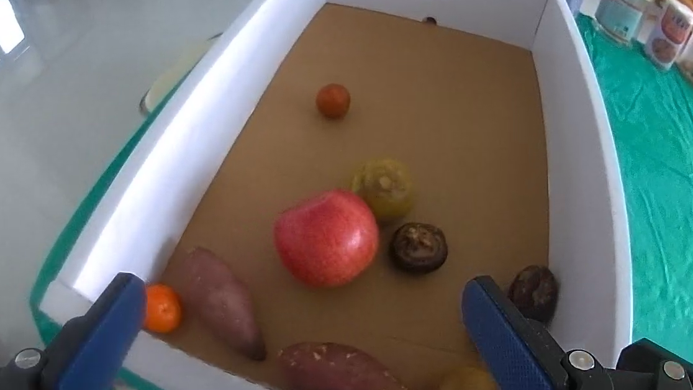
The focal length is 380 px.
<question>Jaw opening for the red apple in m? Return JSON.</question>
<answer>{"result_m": 0.064}</answer>
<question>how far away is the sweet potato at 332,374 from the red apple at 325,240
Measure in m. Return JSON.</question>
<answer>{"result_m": 0.085}</answer>
